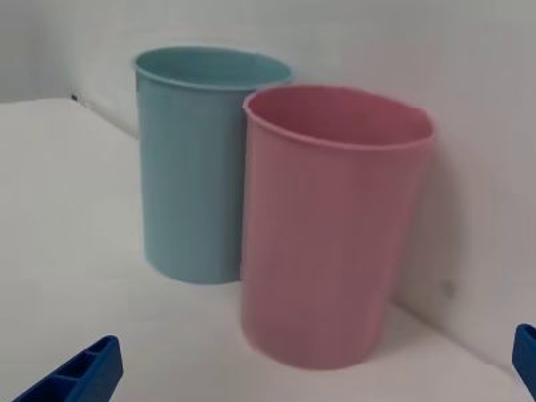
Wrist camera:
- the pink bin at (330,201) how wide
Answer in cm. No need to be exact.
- 14 cm.
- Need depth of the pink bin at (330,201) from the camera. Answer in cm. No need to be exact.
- 40 cm.
